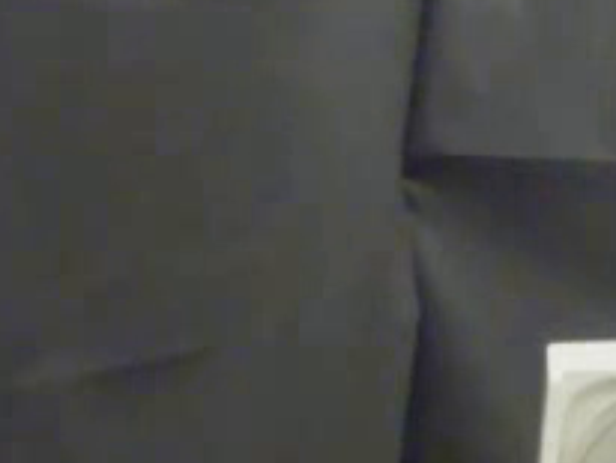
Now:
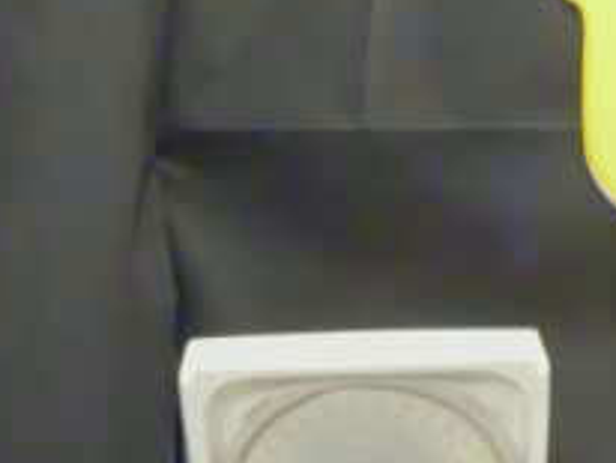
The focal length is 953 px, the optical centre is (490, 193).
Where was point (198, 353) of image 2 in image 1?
[563, 354]
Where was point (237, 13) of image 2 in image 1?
[490, 43]
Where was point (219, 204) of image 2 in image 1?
[457, 226]
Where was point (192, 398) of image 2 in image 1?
[559, 395]
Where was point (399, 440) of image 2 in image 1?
out of view
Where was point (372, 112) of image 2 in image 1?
out of view
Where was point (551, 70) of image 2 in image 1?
out of view
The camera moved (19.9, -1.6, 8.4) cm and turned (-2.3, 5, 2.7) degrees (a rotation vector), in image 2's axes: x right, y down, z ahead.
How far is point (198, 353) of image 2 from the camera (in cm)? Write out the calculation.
Match in image 1: (563, 354)
Lens distortion: too large to triangulate
Depth by eye ≈ 63.2 cm
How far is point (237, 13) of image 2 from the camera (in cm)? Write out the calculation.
Match in image 1: (490, 43)
Lens distortion: too large to triangulate
Depth by eye ≈ 116.2 cm
